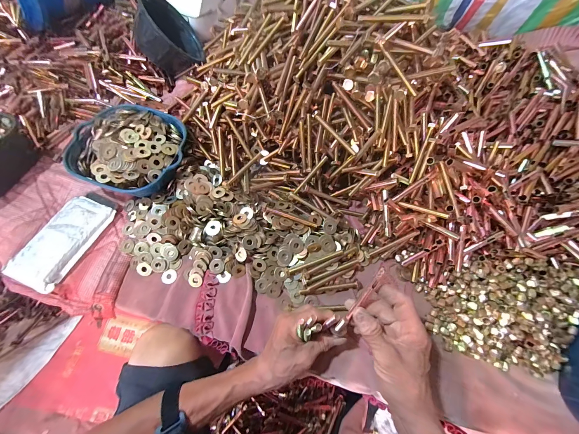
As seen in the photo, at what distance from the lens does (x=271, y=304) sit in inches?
16.72

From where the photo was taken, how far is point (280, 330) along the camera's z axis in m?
0.347

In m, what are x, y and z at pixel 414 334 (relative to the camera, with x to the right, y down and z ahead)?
(0.150, 0.142, 0.296)

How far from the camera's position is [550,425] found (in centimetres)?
37.4

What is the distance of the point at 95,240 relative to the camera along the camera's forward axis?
437 millimetres

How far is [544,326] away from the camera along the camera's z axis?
1.268ft

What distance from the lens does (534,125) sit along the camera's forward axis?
1.609ft

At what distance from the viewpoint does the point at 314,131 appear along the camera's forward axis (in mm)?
456

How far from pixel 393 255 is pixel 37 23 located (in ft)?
3.114

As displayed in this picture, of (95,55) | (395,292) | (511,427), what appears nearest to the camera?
(395,292)

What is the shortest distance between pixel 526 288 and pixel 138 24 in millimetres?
903

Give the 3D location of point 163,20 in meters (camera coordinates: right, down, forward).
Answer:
(-0.302, -0.473, 0.591)

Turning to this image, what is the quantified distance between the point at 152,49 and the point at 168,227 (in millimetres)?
437

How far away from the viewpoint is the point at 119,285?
421 mm

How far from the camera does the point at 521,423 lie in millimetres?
374

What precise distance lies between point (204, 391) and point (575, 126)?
77.1 centimetres

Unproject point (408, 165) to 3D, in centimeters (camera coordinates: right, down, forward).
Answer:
(21.8, -9.4, 45.2)

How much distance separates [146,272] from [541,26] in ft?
3.878

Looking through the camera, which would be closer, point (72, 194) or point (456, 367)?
point (456, 367)

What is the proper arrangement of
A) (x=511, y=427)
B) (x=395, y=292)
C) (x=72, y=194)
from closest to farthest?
(x=395, y=292)
(x=511, y=427)
(x=72, y=194)

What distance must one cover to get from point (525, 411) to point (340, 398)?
44.9 centimetres

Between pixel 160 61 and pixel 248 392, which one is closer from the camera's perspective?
pixel 248 392

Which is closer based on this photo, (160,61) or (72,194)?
(72,194)
